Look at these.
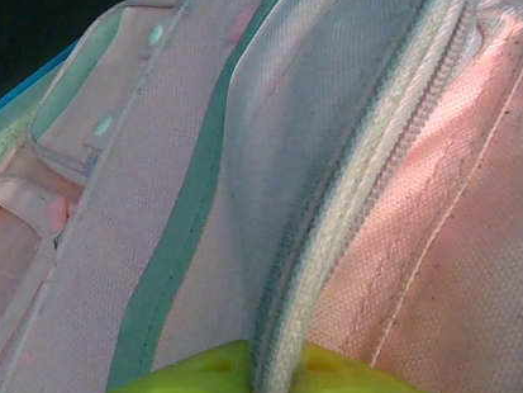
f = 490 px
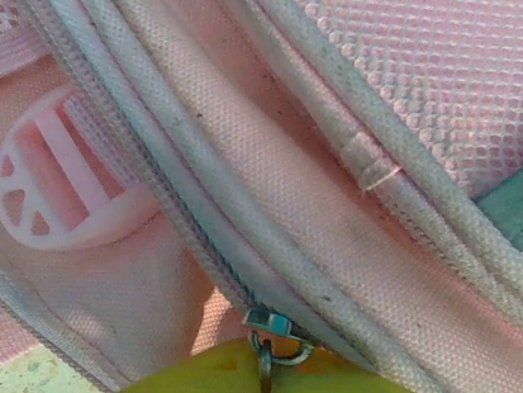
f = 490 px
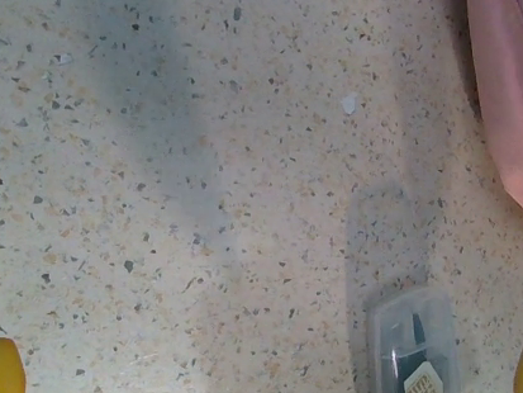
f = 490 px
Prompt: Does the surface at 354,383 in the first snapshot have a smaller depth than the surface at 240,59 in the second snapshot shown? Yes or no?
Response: Yes

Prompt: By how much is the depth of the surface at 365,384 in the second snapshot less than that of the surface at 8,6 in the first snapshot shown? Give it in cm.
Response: 29.8 centimeters

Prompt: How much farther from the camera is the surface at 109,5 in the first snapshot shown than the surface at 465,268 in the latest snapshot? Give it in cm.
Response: 17.7 centimeters

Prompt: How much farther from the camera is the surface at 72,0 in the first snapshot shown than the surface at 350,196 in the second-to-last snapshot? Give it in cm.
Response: 31.4 centimeters

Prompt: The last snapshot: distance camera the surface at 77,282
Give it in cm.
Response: About 17.1 centimeters

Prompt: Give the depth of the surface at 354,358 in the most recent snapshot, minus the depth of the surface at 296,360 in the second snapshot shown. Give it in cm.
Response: 14.7 centimeters

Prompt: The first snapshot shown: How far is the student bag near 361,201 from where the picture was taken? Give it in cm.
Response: About 7.6 centimeters

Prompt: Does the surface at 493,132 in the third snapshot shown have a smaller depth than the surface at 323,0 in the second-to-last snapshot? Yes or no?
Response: No

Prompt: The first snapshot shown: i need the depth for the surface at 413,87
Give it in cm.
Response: About 7.9 centimeters

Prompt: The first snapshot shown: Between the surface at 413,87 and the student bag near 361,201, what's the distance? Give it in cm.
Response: About 2.1 centimeters

